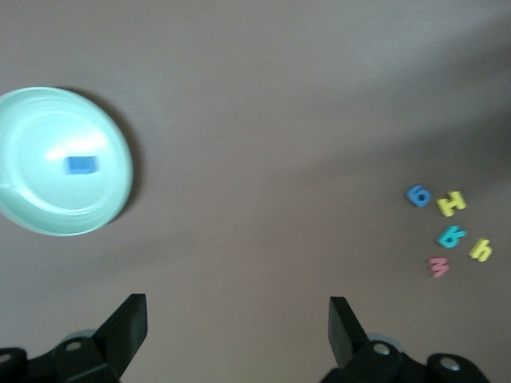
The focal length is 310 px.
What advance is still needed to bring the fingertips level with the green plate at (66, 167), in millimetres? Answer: Still 269 mm.
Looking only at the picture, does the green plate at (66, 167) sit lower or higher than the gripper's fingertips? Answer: In the picture, the green plate at (66, 167) appears higher than the gripper's fingertips.
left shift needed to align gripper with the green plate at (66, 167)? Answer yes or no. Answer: Yes
